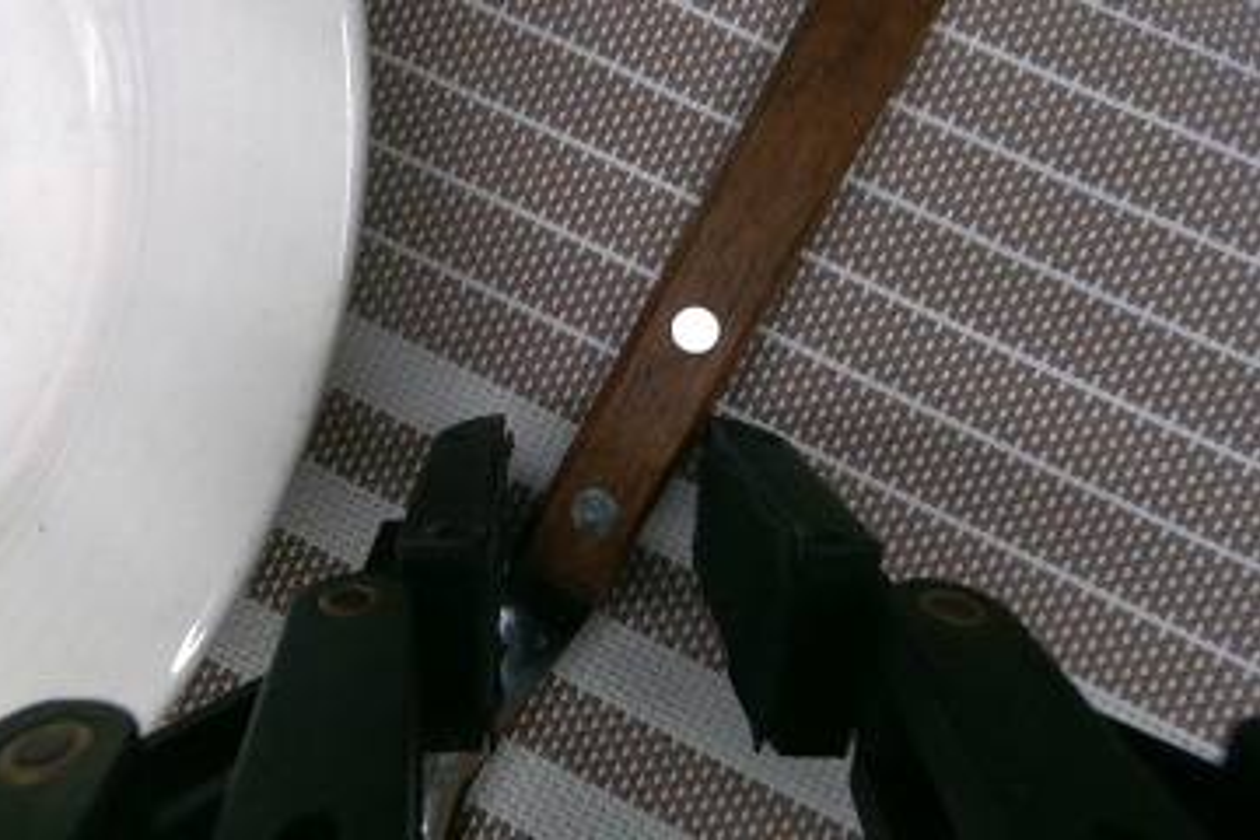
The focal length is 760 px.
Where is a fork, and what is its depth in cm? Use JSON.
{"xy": [715, 264], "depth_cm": 9.8}
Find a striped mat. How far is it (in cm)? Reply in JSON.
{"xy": [1016, 351], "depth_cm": 11.3}
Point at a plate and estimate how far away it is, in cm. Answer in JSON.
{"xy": [12, 351], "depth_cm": 11.5}
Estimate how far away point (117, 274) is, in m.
0.11
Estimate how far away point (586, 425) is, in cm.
9.2
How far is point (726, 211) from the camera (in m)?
0.10
